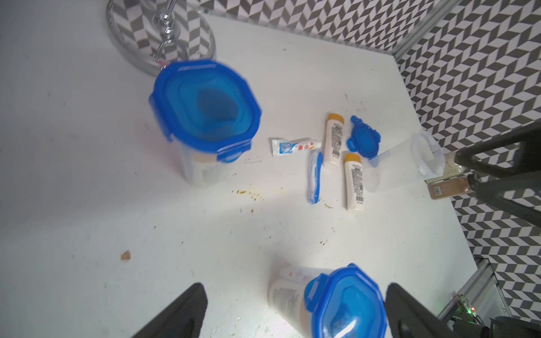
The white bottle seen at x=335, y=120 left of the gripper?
no
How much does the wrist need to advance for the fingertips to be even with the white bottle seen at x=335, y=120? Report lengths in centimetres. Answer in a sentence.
The approach-axis offset between the TCP and the white bottle seen at x=335, y=120 is 36.4 cm.
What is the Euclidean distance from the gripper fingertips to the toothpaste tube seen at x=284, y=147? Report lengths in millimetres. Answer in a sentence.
The distance separating the toothpaste tube seen at x=284, y=147 from the fingertips is 286 mm.
